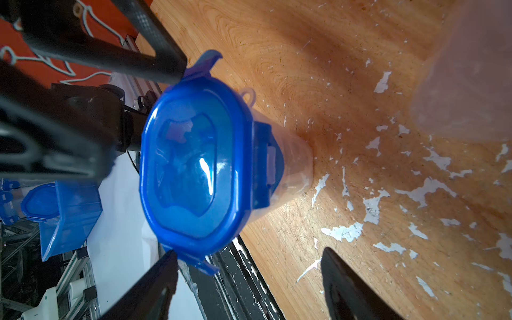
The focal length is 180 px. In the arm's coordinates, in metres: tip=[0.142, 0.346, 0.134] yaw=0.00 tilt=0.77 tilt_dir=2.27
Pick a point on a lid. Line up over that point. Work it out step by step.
Lid: at (201, 192)
Where the gripper would land: (310, 215)
Error right in the image ≈ -0.016 m
Error up in the image ≈ 0.033 m
Image right, in the arm's axes = (cos(yaw), sin(yaw)) = (cos(0.00), sin(0.00)) = (1.000, 0.000)
Image up, in the arm's axes = (-sin(yaw), cos(yaw)) = (0.000, 1.000)
Move = error right × image right + error up × image up = -0.016 × (1.000, 0.000) + 0.033 × (0.000, 1.000) = (-0.016, 0.033) m
Target = tip + move = (0.142, 0.346) + (-0.016, 0.033) = (0.126, 0.379) m
Length of the move = √((-0.016)² + 0.033²) = 0.037 m
Already lined up (within 0.02 m)? 0.037 ≥ 0.02, so no
